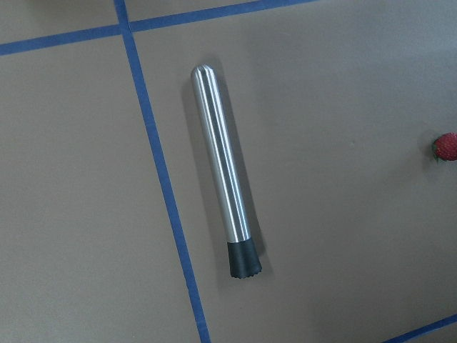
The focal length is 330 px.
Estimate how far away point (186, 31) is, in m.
0.33
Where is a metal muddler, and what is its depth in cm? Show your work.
Position in the image: (243, 259)
Edges: (205, 65), (247, 276)
Size in pixels = sqrt((247 - 205)^2 + (276 - 65)^2) = 215 px
Actual size ≈ 20.5 cm
Distance = focal length * actual size / size in pixels = 330 * 20.5 / 215 = 31.5 cm
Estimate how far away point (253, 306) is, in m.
0.35
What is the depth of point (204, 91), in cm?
31.6
